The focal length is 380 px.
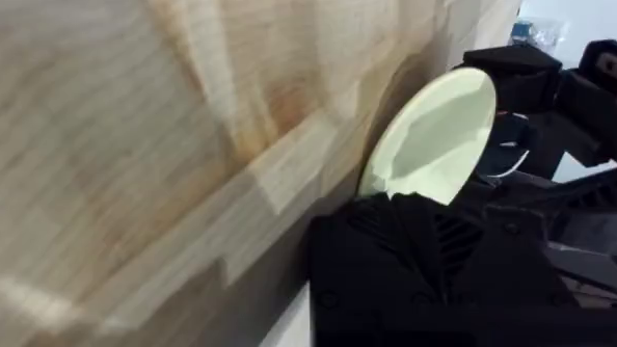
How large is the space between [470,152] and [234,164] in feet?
0.550

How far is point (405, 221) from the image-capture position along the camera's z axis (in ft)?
0.551

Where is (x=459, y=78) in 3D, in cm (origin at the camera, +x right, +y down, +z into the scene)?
(7.5, -4.7, 18.8)

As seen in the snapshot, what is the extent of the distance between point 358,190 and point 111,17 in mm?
140

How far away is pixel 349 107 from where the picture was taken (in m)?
0.152

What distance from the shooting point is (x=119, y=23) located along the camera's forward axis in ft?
0.189

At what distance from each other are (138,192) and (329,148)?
0.283 ft

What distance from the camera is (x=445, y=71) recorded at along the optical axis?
12.18 inches

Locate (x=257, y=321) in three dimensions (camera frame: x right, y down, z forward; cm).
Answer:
(-1.9, 5.4, 13.8)

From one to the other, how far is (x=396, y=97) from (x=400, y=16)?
0.122 feet

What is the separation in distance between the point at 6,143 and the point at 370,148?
14.6 cm

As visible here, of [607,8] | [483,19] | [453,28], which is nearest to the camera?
[453,28]

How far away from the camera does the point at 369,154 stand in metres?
0.182

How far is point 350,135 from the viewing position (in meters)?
0.165

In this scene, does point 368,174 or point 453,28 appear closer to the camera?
point 368,174

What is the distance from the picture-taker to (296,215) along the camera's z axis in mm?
134

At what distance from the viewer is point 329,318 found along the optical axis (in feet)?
0.402

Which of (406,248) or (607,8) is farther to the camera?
(607,8)

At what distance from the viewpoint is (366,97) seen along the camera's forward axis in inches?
6.51

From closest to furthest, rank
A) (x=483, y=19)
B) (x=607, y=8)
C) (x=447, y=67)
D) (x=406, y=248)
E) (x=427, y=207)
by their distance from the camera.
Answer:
(x=406, y=248)
(x=427, y=207)
(x=447, y=67)
(x=483, y=19)
(x=607, y=8)

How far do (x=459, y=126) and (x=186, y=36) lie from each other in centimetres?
17.2

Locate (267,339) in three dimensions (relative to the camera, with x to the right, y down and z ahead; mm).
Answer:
(-16, 66, 152)
